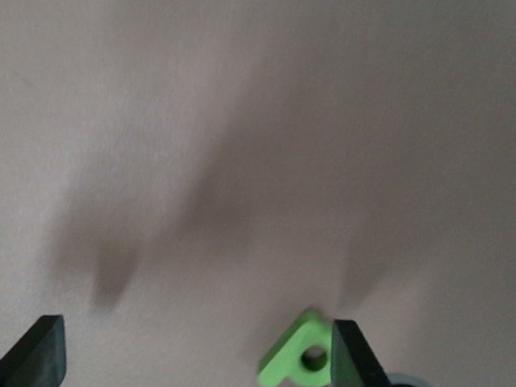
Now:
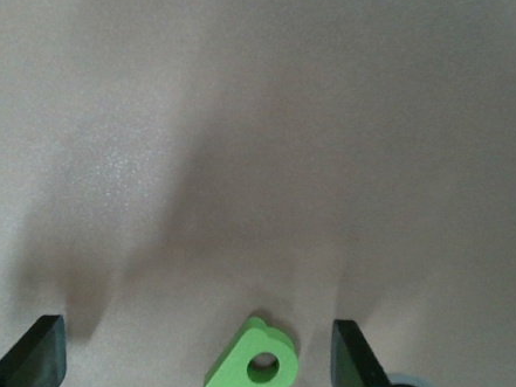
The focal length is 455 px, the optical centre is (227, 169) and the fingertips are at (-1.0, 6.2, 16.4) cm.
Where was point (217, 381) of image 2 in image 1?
[271, 368]
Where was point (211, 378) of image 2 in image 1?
[266, 365]
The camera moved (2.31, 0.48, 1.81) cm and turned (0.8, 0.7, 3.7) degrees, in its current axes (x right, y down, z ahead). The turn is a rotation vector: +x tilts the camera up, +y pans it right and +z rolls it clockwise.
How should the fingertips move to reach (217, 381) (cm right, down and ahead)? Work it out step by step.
Same point in image 1: (271, 368)
Lens distortion: small
Without the rotation = (271, 368) rotated by (-0.8, -0.7, -3.7) degrees = (279, 372)
Shift in x = 279 − 217 = 62 px
Pixels from centre = 279 − 227 = 52 px
Depth = (focal length × move right − pixels from centre × move ahead) ÷ shift = (455 × 2.31 − 52 × 1.81) ÷ 62 = (1051.05 − 94.12) ÷ 62 = 956.93 ÷ 62 = 15.4 cm
Right of the camera = (x − centre x) × depth ÷ focal length = (217 − 227) × 15.4 ÷ 455 = -0.3 cm
Down from the camera = (y − centre y) × depth ÷ focal length = (381 − 169) × 15.4 ÷ 455 = 7.2 cm
Offset = (right, down, depth) − fingertips = (-0.3, 7.2, 15.4) − (-1.0, 6.2, 16.4) = (0.7, 1.0, -1.0) cm
Is that point where the fingertips would close? yes
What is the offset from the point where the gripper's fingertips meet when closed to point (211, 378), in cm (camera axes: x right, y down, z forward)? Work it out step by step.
Same point in image 1: (266, 365)
Lens distortion: small
Without the rotation = (266, 365) rotated by (-0.8, -0.7, -3.7) degrees = (273, 370)
Shift in x = 273 − 211 = 62 px
Pixels from centre = 273 − 227 = 46 px
Depth = (focal length × move right − pixels from centre × move ahead) ÷ shift = (455 × 2.31 − 46 × 1.81) ÷ 62 = (1051.05 − 83.26) ÷ 62 = 967.79 ÷ 62 = 15.6 cm
Right of the camera = (x − centre x) × depth ÷ focal length = (211 − 227) × 15.6 ÷ 455 = -0.5 cm
Down from the camera = (y − centre y) × depth ÷ focal length = (378 − 169) × 15.6 ÷ 455 = 7.2 cm
Offset = (right, down, depth) − fingertips = (-0.5, 7.2, 15.6) − (-1.0, 6.2, 16.4) = (0.5, 1.0, -0.8) cm
Is that point where the fingertips would close? yes
